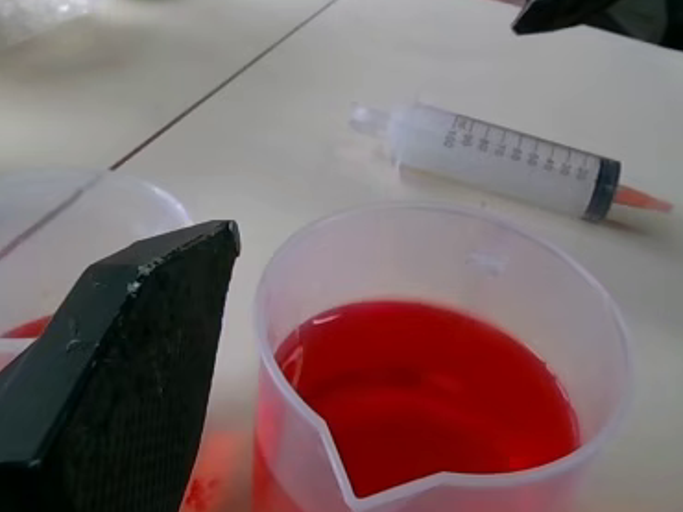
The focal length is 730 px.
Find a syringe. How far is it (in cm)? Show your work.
Position in the image: (501, 161)
Edges: (351, 116), (668, 210)
Apparent size = sqrt((668 - 351)**2 + (210 - 116)**2) = 331 px
Actual size ~ 19.1 cm
Depth = focal length * actual size / apparent size = 730 * 19.1 / 331 = 42.1 cm
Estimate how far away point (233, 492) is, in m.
0.240
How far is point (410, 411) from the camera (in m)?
0.226
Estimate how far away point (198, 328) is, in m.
0.085
